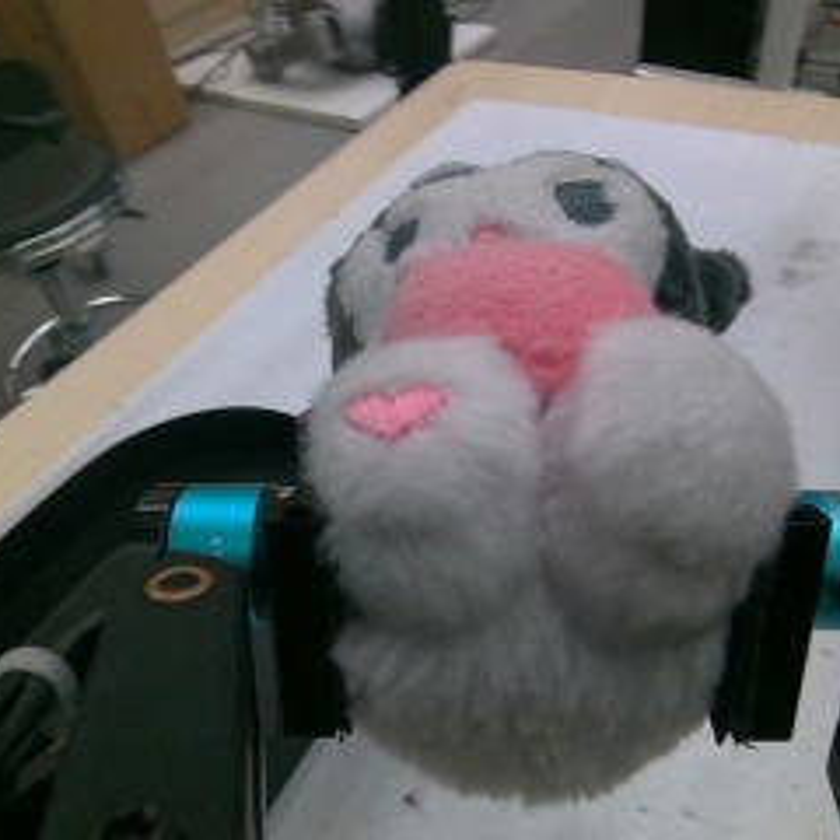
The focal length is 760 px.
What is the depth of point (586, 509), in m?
0.062
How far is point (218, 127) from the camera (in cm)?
230.6
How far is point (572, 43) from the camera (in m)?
2.430
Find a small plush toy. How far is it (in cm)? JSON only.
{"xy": [547, 460], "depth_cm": 6.4}
